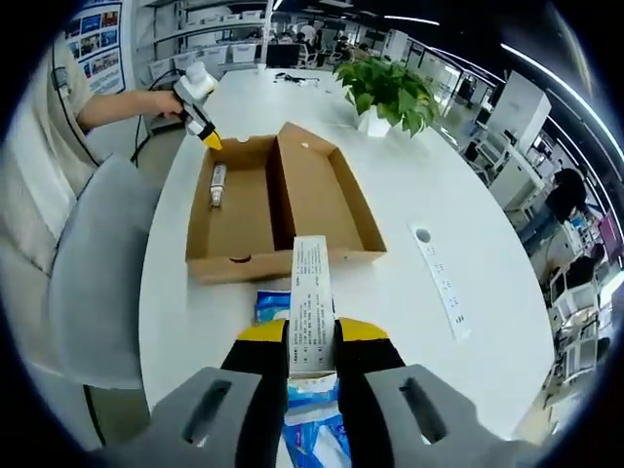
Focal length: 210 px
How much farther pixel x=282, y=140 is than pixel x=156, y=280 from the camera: 0.13 metres.
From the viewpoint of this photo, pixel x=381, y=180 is 0.52 metres away.
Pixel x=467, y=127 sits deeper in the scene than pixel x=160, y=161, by 1.54 metres.
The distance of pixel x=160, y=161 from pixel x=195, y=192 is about 2.00 metres.
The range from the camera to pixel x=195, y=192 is 0.29 metres.
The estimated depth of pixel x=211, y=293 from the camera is 0.29 metres.
